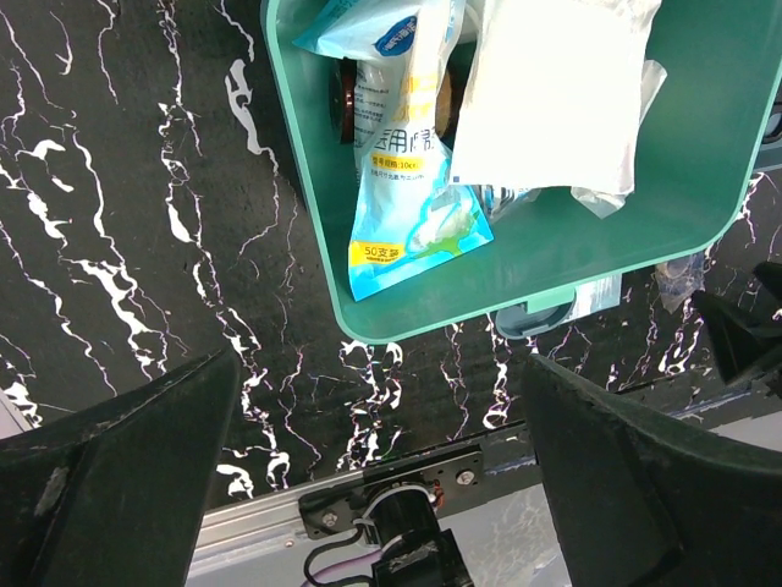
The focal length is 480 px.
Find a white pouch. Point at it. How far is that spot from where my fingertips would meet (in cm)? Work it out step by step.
Where the fingertips would meet: pixel (376, 358), depth: about 14.9 cm
White pouch: pixel (550, 116), depth: about 22.3 cm
Forward = object depth - fingertip depth = 22.3 - 14.9 = 7.4 cm
Right of the fingertips: about 8.0 cm
Down from the fingertips: about -10.3 cm
Straight-line distance = sqrt(forward^2 + right^2 + down^2) = sqrt(7.4^2 + 8.0^2 + (-10.3)^2) = 15.0 cm
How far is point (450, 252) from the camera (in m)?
0.272
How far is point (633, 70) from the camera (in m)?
0.217
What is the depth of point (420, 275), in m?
0.266
